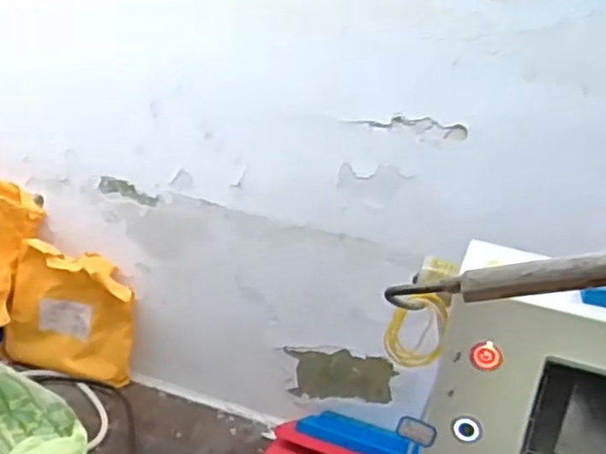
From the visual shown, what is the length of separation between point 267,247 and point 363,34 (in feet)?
0.863

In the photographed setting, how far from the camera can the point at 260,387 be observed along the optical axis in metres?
0.862

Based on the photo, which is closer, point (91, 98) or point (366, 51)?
point (366, 51)

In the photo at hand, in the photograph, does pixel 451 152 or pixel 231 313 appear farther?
pixel 231 313

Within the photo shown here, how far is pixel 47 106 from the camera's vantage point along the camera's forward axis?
2.795 feet

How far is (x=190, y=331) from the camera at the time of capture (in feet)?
2.834

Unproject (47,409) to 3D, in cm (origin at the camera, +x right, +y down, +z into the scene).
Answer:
(-24.6, 17.6, 64.9)

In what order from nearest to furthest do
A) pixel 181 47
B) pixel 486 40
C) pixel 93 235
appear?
pixel 486 40, pixel 181 47, pixel 93 235

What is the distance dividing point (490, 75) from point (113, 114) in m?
0.438

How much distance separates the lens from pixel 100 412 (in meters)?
0.825

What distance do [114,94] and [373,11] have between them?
1.069 ft

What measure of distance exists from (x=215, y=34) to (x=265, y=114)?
0.103 m

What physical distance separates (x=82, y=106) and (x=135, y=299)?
25.3 centimetres

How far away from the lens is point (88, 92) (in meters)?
0.825

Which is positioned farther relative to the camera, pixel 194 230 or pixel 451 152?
pixel 194 230

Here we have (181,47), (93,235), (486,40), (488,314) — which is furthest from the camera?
(93,235)

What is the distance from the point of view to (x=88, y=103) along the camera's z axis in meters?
0.830

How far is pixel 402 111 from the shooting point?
72.0 cm

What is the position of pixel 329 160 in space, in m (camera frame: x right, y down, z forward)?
(0.029, -0.073, 0.758)

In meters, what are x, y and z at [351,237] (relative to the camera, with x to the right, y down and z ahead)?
(0.053, 0.012, 0.767)

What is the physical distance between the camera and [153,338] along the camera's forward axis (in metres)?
0.881

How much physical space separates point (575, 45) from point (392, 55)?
0.172m

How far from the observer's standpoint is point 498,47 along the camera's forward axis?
0.663m
